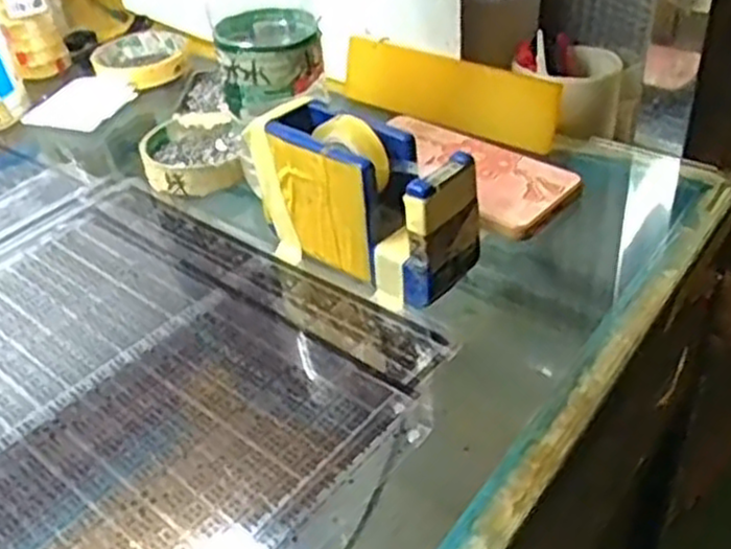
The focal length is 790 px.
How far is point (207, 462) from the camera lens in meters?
0.367

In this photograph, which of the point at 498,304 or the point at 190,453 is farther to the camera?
the point at 498,304

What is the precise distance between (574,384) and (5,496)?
273 millimetres

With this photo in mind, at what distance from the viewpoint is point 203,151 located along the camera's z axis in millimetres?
592

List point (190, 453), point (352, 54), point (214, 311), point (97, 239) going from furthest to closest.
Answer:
point (352, 54)
point (97, 239)
point (214, 311)
point (190, 453)

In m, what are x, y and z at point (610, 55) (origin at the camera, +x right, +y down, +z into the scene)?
(0.198, -0.177, 0.632)

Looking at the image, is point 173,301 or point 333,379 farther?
point 173,301

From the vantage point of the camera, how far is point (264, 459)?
0.366m

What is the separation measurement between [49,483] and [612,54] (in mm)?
512

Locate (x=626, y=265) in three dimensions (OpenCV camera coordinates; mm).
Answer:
(216, -8, 646)

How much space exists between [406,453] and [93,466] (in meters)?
0.146

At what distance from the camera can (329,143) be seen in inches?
17.16

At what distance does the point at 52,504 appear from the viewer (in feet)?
1.175

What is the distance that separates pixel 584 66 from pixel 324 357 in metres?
0.384

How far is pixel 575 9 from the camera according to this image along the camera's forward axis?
2.135 ft

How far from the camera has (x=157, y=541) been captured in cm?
33.7

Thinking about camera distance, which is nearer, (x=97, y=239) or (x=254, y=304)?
(x=254, y=304)

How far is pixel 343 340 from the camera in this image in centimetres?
42.5

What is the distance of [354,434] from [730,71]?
1.315 ft

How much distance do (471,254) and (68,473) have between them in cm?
23.4

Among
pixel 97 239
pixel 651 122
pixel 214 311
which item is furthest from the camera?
pixel 651 122

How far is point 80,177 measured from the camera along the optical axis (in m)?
0.589

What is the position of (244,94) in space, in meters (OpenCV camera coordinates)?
(-0.074, -0.111, 0.493)
